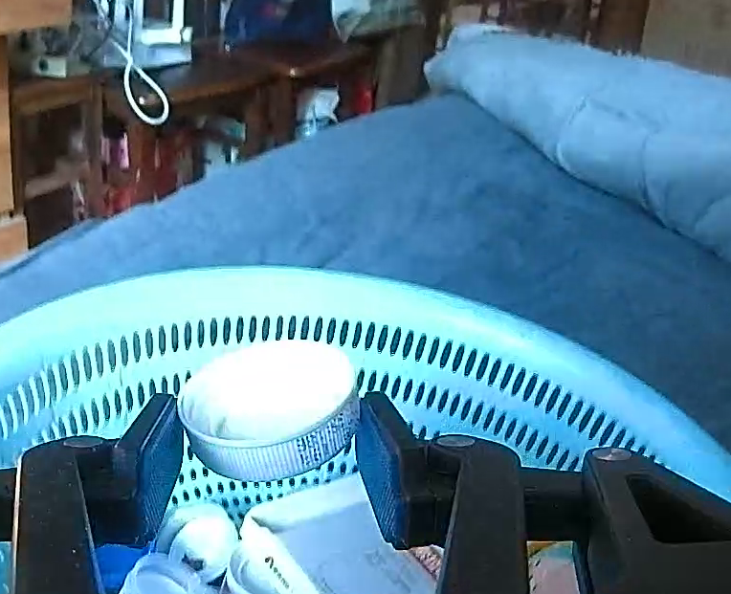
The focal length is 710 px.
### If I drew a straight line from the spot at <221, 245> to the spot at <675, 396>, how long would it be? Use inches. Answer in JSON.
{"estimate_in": 16.6}

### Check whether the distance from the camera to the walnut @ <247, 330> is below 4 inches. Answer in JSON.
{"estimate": null}

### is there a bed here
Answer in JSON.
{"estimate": true}

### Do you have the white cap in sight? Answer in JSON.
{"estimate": true}

